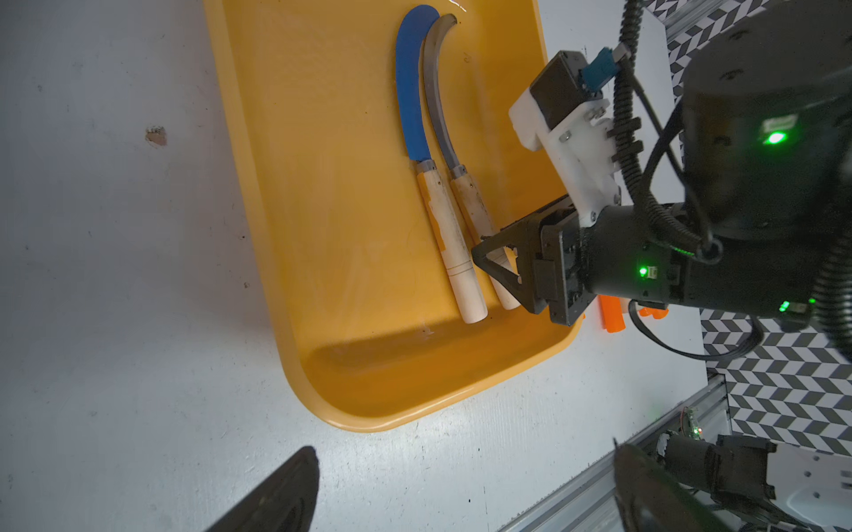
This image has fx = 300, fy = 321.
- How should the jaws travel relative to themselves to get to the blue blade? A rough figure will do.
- 0.02 metres to the left / 0.16 metres up / 0.27 metres forward.
